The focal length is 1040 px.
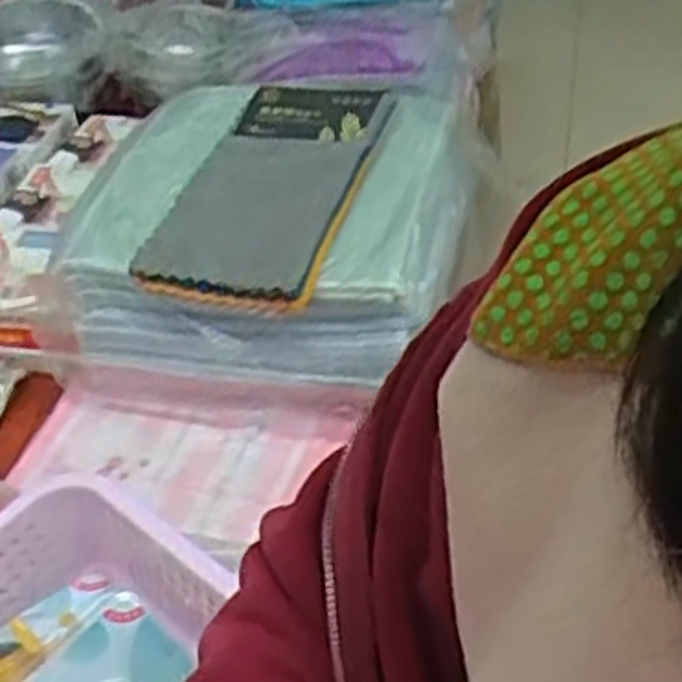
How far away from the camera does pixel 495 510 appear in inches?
10.99

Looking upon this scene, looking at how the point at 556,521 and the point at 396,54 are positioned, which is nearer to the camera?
the point at 556,521

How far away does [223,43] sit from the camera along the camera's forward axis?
118.4cm

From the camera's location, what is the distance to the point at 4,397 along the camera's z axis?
1.003 meters

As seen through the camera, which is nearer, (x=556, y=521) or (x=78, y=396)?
(x=556, y=521)

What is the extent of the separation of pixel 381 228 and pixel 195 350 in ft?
0.643

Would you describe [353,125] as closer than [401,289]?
No

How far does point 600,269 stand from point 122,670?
1.489 ft

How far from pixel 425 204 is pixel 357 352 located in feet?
0.451

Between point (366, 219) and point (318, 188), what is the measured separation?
0.055 m

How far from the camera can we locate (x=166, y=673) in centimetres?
60.4

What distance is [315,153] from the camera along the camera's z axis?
0.925 m

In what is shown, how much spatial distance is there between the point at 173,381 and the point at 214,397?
0.040m

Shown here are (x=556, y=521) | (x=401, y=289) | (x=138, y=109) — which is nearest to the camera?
(x=556, y=521)

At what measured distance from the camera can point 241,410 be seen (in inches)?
35.79

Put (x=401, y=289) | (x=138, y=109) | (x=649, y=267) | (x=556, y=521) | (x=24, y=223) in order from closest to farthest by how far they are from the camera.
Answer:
(x=649, y=267) < (x=556, y=521) < (x=401, y=289) < (x=24, y=223) < (x=138, y=109)

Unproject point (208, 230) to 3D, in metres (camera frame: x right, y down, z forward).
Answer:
(-0.109, -0.091, 0.853)

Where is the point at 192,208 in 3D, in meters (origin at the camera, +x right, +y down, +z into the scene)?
(-0.129, -0.115, 0.898)

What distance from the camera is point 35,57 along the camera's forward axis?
3.924ft

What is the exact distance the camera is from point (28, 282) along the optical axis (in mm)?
1007

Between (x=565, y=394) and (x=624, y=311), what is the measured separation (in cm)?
2.6

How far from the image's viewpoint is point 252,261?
83.5cm

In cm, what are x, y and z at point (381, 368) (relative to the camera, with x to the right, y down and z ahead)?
(3.3, 2.3, 84.9)
